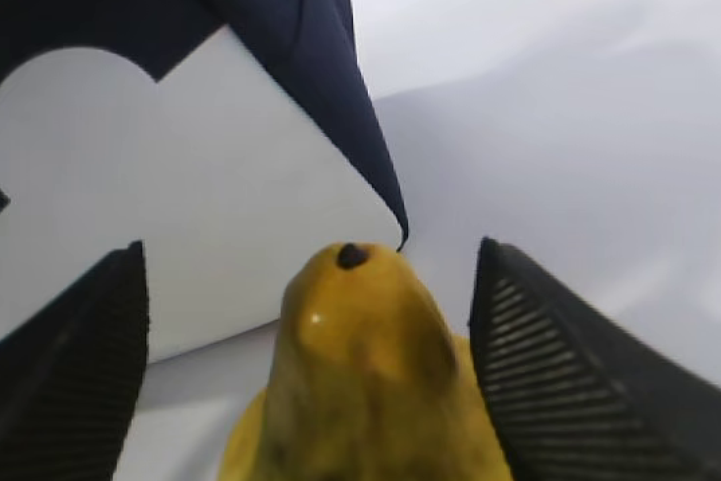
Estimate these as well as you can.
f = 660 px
**Question:** Shift the hand to face the banana: how much over and up or down? (Unit: cm)
**Answer:** right 1.0, down 0.9

